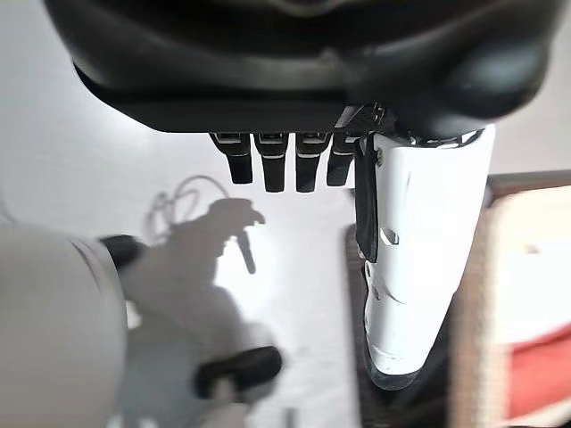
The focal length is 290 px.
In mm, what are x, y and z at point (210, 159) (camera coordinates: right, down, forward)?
(-173, -106, 602)

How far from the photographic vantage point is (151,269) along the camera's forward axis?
0.57m

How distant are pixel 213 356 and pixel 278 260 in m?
0.23

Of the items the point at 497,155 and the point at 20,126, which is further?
the point at 497,155

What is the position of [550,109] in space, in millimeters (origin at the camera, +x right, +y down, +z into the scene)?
(699, -275, 786)

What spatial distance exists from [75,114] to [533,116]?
108.6cm

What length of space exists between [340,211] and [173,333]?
42.7 cm

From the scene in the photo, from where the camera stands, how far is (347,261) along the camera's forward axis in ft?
2.15

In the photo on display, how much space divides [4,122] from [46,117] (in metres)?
0.07

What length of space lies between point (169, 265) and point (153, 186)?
15.9 cm

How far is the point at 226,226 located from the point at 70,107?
14.55 inches

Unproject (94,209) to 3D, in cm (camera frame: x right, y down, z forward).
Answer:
(-37.8, 0.0, 55.1)

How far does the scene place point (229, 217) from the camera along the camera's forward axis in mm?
604

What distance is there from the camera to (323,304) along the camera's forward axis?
639mm

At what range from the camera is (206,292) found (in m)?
0.59

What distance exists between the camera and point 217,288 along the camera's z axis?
592 mm

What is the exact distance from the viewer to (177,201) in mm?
584

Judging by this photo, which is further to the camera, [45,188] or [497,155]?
[497,155]

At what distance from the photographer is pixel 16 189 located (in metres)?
0.53

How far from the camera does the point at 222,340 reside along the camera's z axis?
0.59 metres
